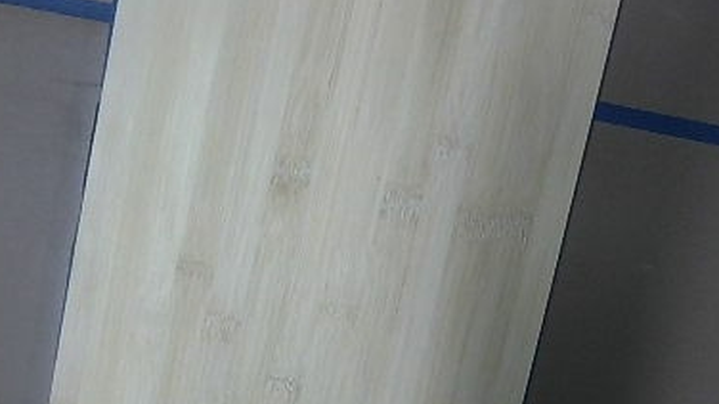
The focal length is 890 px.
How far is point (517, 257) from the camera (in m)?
0.450
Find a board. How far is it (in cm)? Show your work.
Position in the image: (356, 58)
Edges: (96, 132), (561, 234)
Size in the image = sqrt((561 - 96)^2 + (234 - 132)^2) = 476 px
Real size: about 24.1 cm
Distance = focal length * real size / size in the image = 890 * 24.1 / 476 = 45.1 cm
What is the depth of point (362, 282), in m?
0.452
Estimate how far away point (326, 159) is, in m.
0.445
